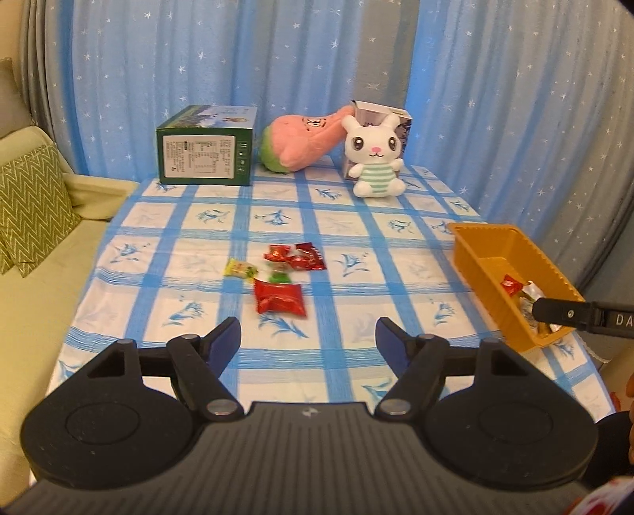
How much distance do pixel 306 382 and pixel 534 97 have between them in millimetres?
1029

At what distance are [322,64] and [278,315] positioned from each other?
2.608 feet

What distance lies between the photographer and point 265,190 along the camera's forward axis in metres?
0.62

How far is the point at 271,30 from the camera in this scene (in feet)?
2.33

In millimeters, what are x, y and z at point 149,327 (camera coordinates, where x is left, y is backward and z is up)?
(197, -319, -94)

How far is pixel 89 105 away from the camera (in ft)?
2.89

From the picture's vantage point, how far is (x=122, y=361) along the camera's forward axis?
0.251ft

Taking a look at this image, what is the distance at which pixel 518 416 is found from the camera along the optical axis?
47 millimetres

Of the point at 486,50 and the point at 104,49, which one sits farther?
the point at 104,49

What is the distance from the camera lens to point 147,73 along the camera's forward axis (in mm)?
810

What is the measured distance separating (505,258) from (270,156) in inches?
22.71

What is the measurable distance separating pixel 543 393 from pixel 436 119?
97.6cm

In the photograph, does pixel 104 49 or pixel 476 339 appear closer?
pixel 476 339

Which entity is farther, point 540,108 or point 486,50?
point 540,108

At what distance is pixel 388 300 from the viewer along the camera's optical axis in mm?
415

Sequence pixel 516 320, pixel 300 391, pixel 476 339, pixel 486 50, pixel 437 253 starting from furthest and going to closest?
pixel 486 50
pixel 437 253
pixel 476 339
pixel 516 320
pixel 300 391

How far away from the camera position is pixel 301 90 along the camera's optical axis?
0.84 metres

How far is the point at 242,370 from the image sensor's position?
0.987 ft

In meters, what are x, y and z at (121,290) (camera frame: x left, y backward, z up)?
(0.263, -0.352, -0.056)

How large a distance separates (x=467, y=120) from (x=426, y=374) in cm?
95.8

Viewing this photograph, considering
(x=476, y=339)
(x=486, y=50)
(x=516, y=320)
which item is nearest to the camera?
(x=516, y=320)

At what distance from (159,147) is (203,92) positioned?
1.360 ft

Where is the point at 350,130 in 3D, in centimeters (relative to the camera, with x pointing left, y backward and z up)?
(-9.3, -62.0, 26.7)
